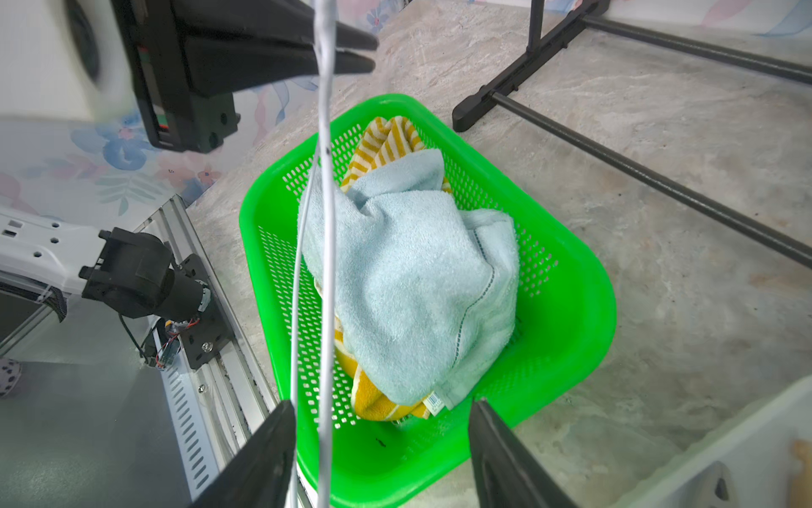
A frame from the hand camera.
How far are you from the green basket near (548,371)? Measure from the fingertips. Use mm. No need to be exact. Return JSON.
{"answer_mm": 146}
